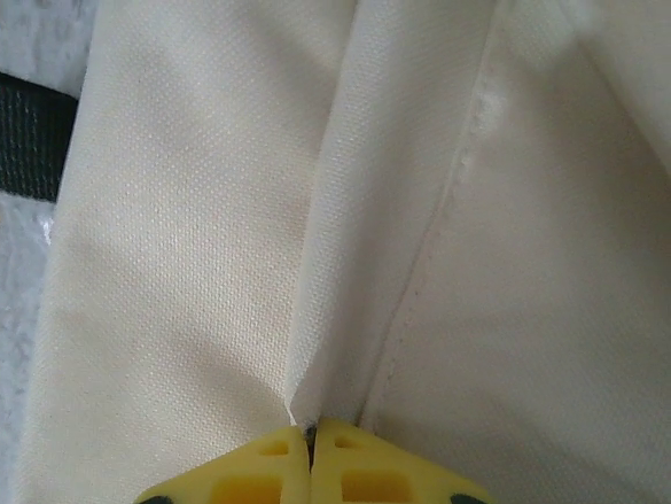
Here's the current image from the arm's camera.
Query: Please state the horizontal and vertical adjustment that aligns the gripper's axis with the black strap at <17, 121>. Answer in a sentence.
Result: Go 75 millimetres left and 59 millimetres up.
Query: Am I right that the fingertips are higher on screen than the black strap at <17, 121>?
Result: No.
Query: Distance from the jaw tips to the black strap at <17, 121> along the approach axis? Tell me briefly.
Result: Estimated 51 millimetres.
